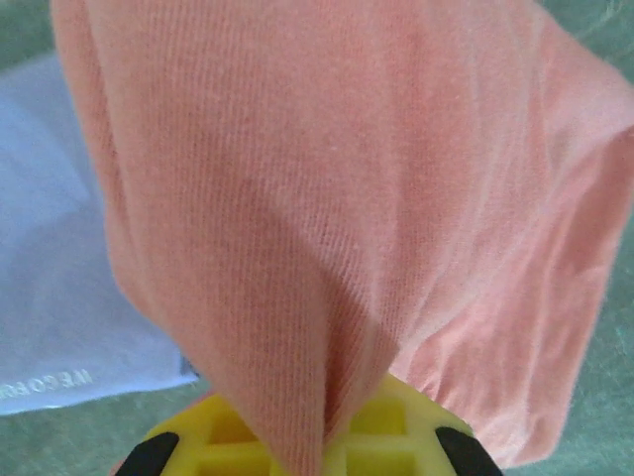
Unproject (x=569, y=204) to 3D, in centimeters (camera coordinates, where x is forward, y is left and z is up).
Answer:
(21.4, -14.2, 1.9)

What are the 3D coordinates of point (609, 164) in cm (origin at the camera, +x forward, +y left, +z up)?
(21.1, -16.2, 4.1)

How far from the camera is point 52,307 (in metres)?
0.234

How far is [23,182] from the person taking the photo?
0.775 ft

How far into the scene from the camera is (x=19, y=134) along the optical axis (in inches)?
9.15

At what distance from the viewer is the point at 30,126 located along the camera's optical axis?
0.754ft

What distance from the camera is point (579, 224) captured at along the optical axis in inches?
8.51

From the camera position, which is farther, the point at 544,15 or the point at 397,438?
the point at 544,15

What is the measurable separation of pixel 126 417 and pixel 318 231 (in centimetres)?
30.1

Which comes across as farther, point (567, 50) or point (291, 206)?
point (567, 50)

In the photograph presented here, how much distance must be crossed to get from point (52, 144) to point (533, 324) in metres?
0.301

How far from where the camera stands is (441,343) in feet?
0.710

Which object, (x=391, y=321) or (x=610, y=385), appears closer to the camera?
(x=391, y=321)

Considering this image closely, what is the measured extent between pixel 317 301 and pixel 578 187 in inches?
8.36

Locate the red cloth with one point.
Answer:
[337,198]

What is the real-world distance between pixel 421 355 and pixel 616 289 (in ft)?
0.395

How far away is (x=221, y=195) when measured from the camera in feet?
0.197

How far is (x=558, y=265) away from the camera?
21.9cm
